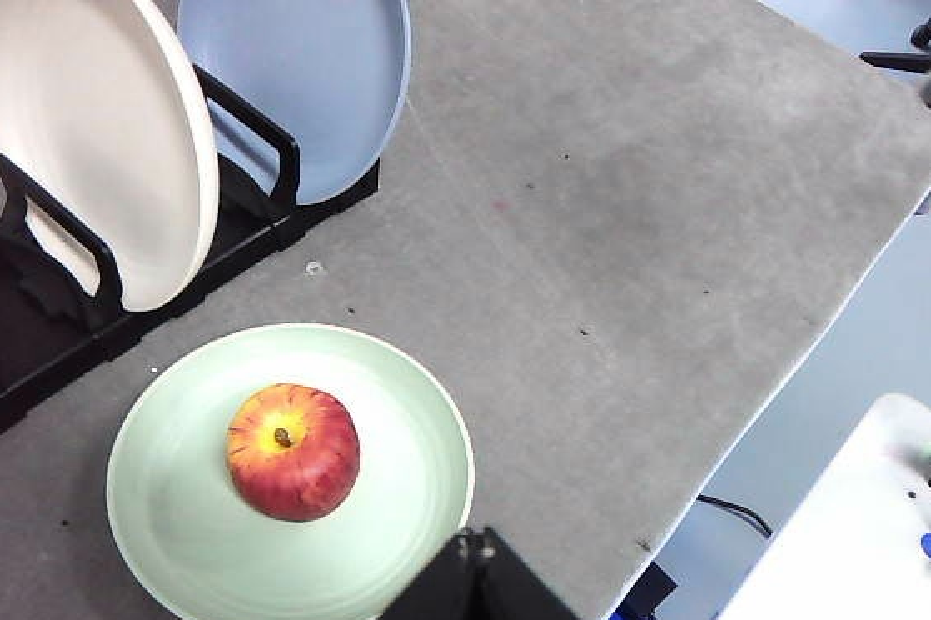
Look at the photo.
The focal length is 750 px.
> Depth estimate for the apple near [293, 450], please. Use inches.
15.2in
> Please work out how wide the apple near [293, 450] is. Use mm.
67mm
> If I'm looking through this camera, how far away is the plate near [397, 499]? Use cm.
44.3cm
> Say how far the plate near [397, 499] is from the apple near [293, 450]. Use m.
0.081m
